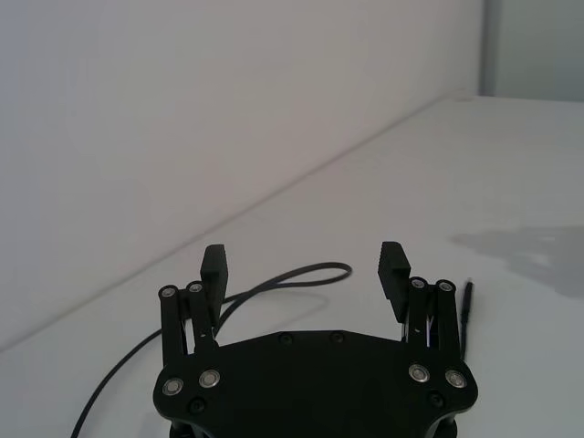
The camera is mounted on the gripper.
Given pixel (176, 57) and pixel (296, 393), return the one closer to the camera. Reply in plain English. -> Pixel (296, 393) is nearer the lens.
How far off is pixel (28, 116) from whoever took this picture? Reply in plain English. -> It's roughly 330 mm from the lens.
What's nearer the camera in this picture, pixel (319, 55) or pixel (137, 261)? Reply in plain English. -> Pixel (137, 261) is in front.
Estimate the true distance between pixel (312, 232) and pixel (296, 393). Reply in plain English. -> ~357 mm
